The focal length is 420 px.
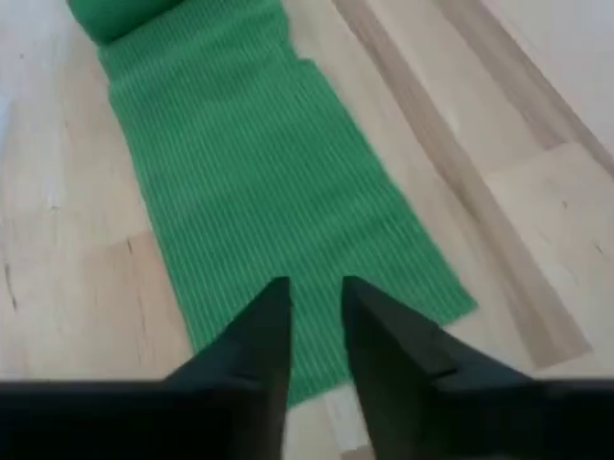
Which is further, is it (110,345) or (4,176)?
(4,176)

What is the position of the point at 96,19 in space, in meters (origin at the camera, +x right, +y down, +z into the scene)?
(-0.116, -0.116, 0.219)

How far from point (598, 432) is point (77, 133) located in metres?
0.239

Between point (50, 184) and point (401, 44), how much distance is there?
0.187 meters

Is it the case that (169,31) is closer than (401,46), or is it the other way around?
(401,46)

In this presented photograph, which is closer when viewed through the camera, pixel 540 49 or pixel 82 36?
pixel 540 49

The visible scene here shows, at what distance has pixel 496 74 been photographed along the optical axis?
183mm

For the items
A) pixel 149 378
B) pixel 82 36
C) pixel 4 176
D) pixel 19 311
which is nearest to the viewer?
pixel 149 378

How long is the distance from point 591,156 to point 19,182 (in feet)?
0.858

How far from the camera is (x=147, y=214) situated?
186mm

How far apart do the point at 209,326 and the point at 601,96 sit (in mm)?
179

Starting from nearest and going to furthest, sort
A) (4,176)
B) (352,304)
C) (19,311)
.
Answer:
(352,304)
(19,311)
(4,176)

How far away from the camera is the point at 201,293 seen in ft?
0.546

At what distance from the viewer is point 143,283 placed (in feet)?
0.570

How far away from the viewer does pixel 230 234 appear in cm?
17.5

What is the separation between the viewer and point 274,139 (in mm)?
190

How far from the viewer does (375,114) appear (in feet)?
0.610

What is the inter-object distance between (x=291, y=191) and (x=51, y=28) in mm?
203

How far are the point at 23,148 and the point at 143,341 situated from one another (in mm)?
137

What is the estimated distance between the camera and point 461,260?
0.157m

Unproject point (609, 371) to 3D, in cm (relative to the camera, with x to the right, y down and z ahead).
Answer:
(9.4, 4.4, 13.6)

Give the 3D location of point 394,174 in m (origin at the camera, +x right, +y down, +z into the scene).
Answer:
(0.035, -0.023, 0.174)

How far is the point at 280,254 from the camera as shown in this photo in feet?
0.549
